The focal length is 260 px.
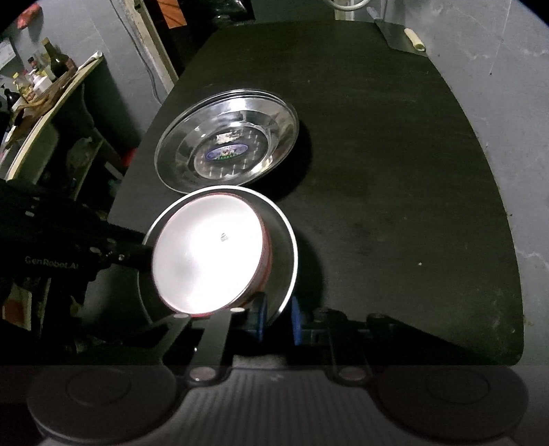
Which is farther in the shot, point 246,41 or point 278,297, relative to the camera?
point 246,41

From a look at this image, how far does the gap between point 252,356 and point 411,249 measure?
0.555 feet

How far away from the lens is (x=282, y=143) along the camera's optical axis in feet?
0.86

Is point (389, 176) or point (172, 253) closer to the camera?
point (172, 253)

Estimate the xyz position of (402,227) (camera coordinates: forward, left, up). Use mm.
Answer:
(224, -123, -3)

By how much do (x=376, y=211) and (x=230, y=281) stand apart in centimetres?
15.9

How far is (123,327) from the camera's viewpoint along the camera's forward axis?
21.9 centimetres

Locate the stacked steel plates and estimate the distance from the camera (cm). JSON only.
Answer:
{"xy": [226, 139], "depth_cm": 30.8}

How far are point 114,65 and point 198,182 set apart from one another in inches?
41.90

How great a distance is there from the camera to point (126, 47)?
75.0 cm

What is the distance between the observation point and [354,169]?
0.26 m

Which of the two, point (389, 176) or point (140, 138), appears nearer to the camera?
point (389, 176)

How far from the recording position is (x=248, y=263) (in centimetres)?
15.5

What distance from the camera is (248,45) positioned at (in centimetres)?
45.2

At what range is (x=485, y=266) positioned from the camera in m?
0.19

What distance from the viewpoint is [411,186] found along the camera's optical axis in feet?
0.79

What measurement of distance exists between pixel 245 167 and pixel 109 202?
1.32m

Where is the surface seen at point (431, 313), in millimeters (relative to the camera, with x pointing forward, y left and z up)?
(184, -138, -78)
